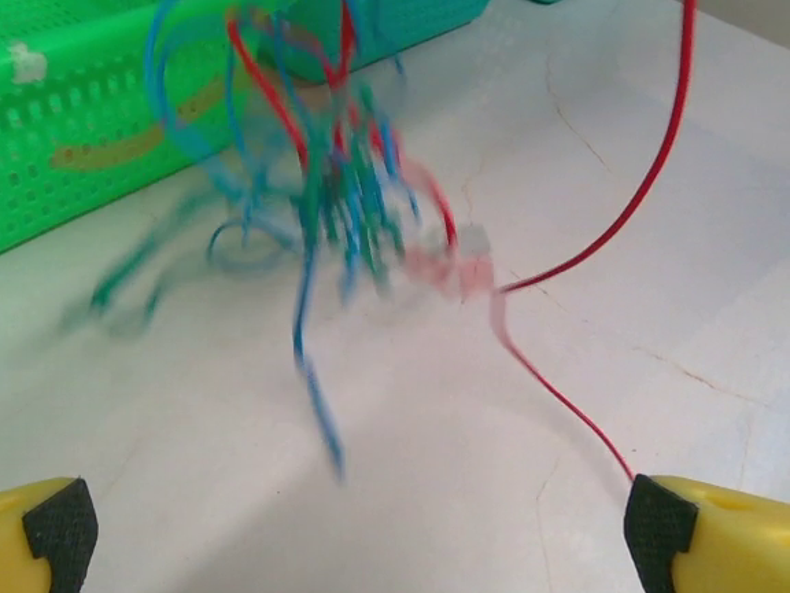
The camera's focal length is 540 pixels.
To have my jaws aim straight at the green basket at (19, 153), which way in my camera view: up or down? Format: JSON
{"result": "up"}
The green basket at (19, 153) — how far ahead of the fingertips along the approach axis, in inches? Round it. Format: JSON
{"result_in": 5}
Find the left/right offset of the green basket at (19, 153) relative to the tips of the gripper. (in inches) Round it. Format: JSON Use signs: + is right.
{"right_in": -5}
